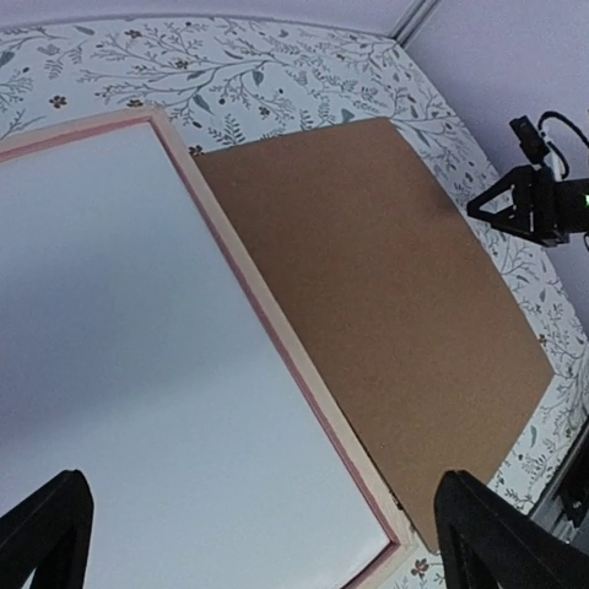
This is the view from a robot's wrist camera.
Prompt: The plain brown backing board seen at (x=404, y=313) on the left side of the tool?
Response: nope

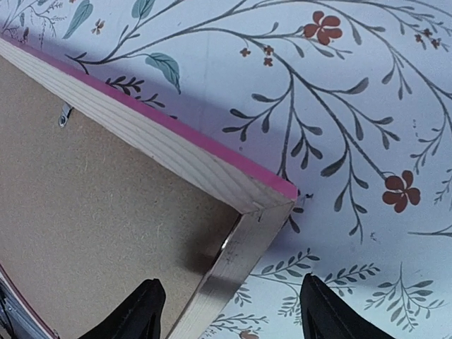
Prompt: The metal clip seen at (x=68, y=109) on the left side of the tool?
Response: yep

